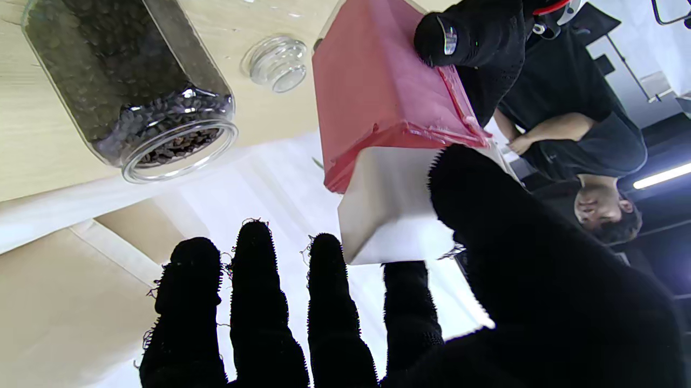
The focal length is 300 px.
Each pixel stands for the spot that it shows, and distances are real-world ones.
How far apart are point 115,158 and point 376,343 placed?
66.7 centimetres

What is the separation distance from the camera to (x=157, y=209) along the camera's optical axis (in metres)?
0.534

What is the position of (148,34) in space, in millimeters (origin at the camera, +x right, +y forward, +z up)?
(-136, 208, 113)

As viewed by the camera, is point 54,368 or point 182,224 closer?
point 54,368

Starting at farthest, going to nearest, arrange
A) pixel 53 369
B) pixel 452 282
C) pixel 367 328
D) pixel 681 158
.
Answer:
pixel 681 158 > pixel 452 282 > pixel 367 328 > pixel 53 369

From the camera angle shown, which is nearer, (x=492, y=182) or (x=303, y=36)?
(x=492, y=182)

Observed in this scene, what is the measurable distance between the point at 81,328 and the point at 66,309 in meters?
0.033

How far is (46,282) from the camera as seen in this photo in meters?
0.389

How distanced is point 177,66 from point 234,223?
45.1 centimetres

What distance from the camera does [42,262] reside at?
1.304ft

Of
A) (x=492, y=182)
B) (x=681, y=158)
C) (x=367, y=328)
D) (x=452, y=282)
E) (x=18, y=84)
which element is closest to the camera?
(x=492, y=182)

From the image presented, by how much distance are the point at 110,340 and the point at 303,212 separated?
1.531 feet

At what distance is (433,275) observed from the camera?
107.5 cm

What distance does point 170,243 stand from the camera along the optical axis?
1.693 feet

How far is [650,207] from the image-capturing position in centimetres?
318.3

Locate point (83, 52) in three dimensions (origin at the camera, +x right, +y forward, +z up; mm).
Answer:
(-171, 193, 94)

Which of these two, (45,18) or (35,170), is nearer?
(45,18)

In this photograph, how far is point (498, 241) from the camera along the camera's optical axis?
6.3 centimetres

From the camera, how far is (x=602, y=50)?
3.130 meters

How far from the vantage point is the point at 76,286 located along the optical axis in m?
0.405

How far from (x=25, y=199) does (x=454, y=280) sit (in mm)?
1214

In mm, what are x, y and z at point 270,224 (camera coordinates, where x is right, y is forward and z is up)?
(-162, 683, -73)

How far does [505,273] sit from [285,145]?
0.868m
